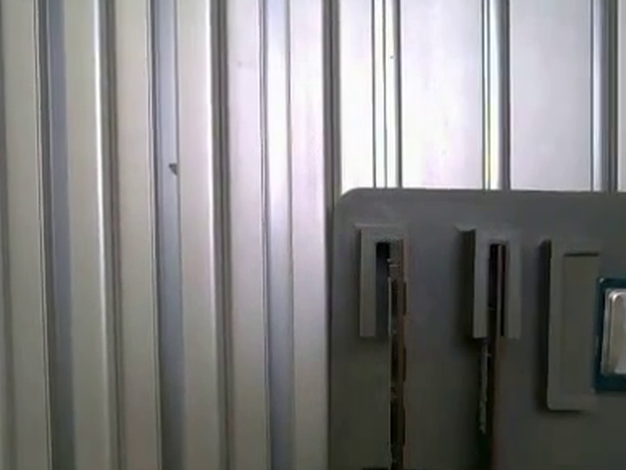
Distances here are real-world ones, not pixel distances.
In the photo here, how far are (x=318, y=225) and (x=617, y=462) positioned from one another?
133 mm

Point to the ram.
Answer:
(396,383)

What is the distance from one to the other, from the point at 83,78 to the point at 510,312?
0.167 m

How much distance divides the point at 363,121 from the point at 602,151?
0.280ft

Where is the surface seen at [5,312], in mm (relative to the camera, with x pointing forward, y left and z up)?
(230, 109, -28)

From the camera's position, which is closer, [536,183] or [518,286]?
[518,286]

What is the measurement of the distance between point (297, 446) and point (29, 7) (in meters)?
0.181

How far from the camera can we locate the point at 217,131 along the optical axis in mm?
230

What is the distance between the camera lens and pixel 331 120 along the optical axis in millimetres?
229

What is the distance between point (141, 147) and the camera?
230 millimetres

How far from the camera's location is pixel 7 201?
23.2 centimetres

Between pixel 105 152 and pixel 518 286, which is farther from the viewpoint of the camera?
pixel 105 152

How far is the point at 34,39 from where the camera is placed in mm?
234

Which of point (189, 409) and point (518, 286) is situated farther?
point (189, 409)

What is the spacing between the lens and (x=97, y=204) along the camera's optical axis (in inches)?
9.05

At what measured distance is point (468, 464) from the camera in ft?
0.694

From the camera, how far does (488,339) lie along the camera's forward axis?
0.208 metres

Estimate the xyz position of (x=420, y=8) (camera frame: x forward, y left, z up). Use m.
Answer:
(0.228, -0.038, 0.079)
